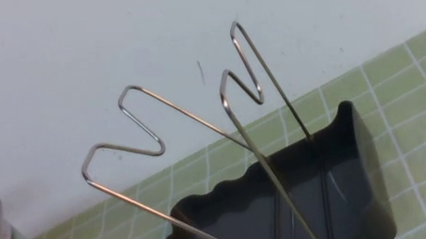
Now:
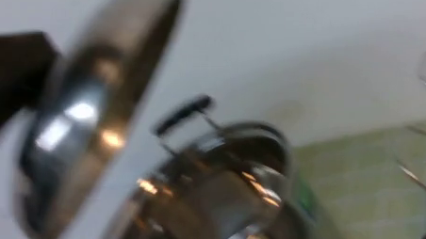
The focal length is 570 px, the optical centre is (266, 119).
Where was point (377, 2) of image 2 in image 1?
[82, 56]
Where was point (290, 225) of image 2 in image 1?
out of view
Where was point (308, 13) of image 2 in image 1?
[16, 78]
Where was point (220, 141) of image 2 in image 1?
out of view
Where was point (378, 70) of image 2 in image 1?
[104, 125]
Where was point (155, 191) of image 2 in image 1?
out of view
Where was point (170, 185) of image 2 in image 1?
out of view
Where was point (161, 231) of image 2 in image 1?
out of view
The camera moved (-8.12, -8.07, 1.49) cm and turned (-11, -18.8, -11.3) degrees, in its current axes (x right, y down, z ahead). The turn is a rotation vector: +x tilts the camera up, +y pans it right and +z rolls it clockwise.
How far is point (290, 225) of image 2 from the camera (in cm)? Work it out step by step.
Match in image 1: out of view, so can't triangulate
Depth ≈ 48.9 cm
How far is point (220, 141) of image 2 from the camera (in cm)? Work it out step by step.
Match in image 1: out of view, so can't triangulate
Depth ≈ 61.9 cm
